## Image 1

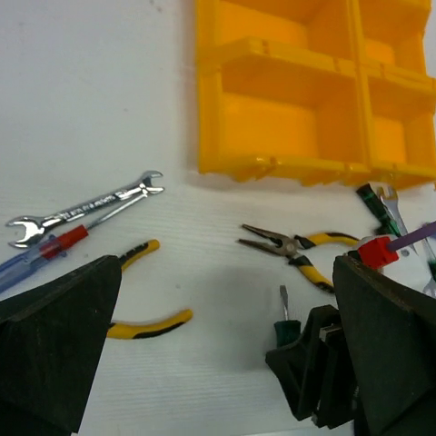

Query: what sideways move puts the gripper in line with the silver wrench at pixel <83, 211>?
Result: 5.6 in to the left or so.
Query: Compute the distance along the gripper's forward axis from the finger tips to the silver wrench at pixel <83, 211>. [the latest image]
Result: Around 5.4 in to go.
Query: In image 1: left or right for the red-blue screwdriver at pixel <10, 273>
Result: left
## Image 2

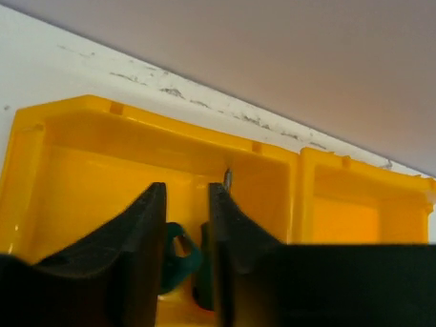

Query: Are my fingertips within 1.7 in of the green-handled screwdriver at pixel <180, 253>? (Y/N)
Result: N
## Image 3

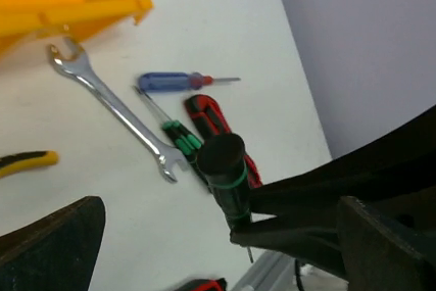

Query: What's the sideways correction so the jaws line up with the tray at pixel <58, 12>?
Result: That's 3.9 in to the left.
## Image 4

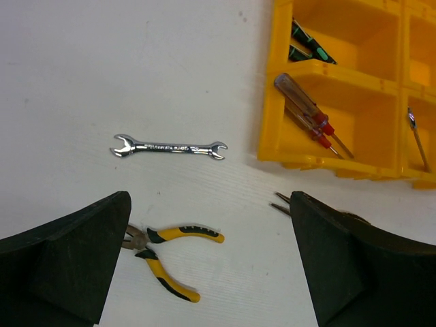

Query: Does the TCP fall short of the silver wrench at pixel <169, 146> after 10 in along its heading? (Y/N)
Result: N
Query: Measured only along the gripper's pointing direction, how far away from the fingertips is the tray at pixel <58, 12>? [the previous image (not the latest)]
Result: 5.3 in from the fingertips.
